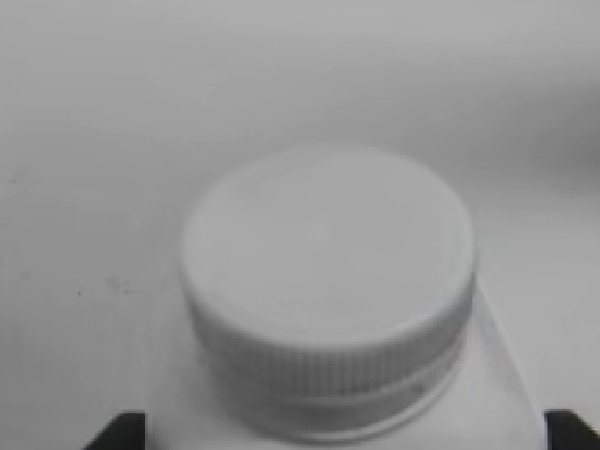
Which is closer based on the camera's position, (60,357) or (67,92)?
(60,357)

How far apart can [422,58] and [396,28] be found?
0.023 m

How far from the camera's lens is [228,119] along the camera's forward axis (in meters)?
0.270

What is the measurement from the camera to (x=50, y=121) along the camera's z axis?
271mm

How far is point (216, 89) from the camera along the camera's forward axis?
28.3 centimetres

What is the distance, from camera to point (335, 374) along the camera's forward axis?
95 mm

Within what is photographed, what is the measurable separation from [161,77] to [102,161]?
0.050 meters

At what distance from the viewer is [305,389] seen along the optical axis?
3.82 inches

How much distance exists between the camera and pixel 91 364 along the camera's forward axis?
0.651ft

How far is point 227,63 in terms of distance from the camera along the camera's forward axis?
0.967 ft

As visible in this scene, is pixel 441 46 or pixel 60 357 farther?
pixel 441 46

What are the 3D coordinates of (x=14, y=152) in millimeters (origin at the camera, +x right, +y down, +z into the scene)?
(-94, -24, 260)

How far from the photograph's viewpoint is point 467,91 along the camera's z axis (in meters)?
0.278

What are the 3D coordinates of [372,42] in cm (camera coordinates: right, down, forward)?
(2.9, -7.1, 30.3)

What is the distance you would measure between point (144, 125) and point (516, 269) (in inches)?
5.29

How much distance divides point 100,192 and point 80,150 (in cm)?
2.4

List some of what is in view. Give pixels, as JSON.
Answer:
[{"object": "cap", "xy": [328, 264]}]
